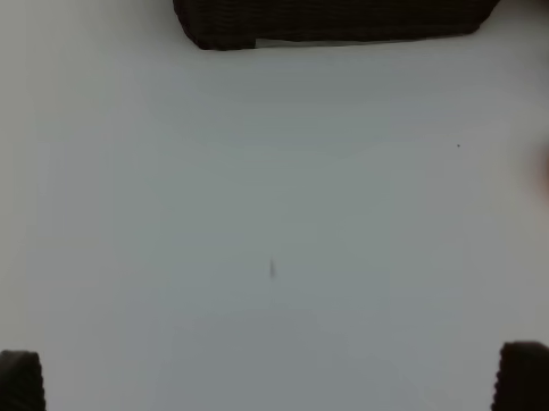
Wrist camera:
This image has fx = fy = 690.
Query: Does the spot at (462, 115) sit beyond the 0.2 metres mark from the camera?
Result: Yep
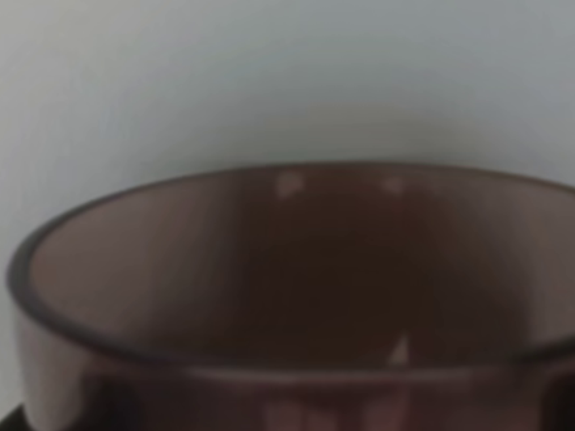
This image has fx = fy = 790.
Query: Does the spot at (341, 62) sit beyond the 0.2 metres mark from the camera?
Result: Nope
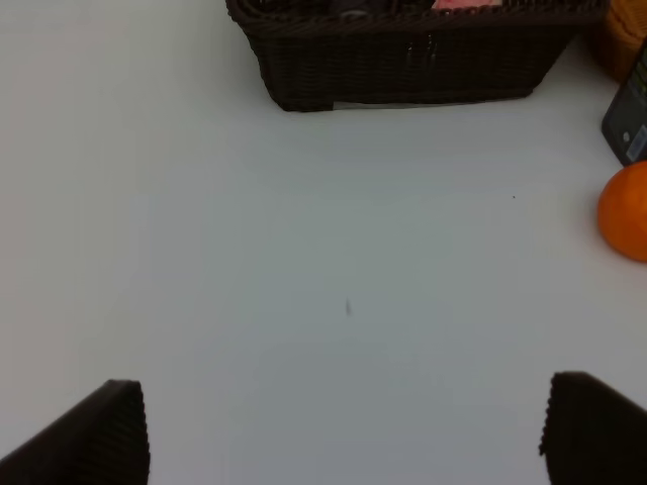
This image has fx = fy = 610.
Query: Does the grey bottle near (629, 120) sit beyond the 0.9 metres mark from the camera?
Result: Nope
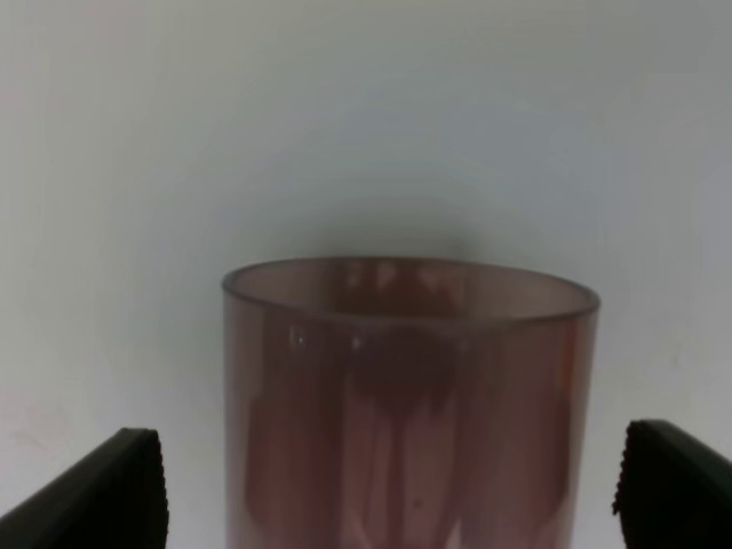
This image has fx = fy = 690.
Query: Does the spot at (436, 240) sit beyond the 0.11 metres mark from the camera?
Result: Yep
